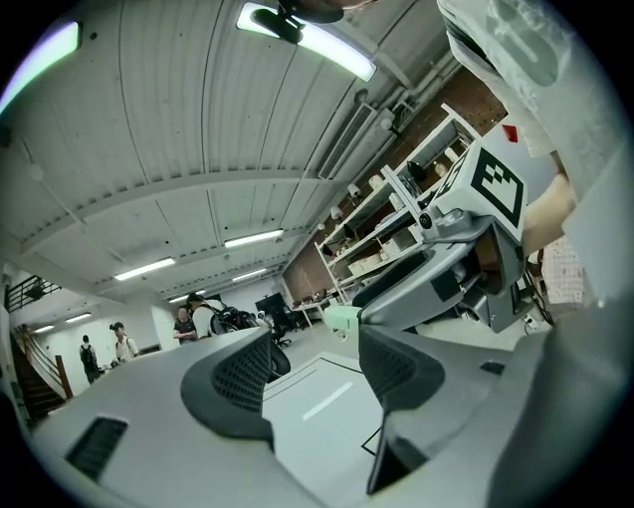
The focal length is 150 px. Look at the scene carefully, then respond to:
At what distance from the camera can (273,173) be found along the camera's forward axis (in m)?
2.013

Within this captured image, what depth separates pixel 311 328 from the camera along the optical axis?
4870 mm

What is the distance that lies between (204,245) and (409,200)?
3842 millimetres

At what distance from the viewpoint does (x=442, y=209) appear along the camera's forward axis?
12.2 cm

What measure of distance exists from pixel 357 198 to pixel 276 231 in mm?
1776

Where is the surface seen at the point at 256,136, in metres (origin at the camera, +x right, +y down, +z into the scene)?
(-0.726, -1.413, 1.467)

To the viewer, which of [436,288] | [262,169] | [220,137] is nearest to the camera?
[436,288]

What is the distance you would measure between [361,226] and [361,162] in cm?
121.0

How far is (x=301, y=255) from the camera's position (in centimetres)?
534.8

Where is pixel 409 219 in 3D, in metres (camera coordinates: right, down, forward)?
(1.424, -0.529, 2.081)

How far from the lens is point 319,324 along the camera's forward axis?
4939 millimetres

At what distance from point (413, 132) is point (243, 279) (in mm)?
6000

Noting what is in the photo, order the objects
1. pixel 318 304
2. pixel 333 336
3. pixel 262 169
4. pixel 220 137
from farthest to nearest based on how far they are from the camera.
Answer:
pixel 318 304 → pixel 333 336 → pixel 262 169 → pixel 220 137

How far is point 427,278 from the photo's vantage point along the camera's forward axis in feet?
0.318

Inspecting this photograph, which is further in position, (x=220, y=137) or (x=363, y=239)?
(x=363, y=239)

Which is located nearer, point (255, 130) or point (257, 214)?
point (255, 130)

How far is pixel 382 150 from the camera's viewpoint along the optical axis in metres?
2.099

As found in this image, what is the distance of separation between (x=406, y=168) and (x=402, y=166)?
106 millimetres

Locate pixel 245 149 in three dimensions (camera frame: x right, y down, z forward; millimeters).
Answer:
(-894, -1310, 1558)

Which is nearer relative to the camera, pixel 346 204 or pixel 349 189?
pixel 349 189

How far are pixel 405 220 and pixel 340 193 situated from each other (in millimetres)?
1668

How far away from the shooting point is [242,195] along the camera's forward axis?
2.261 metres

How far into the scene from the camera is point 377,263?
219.4cm
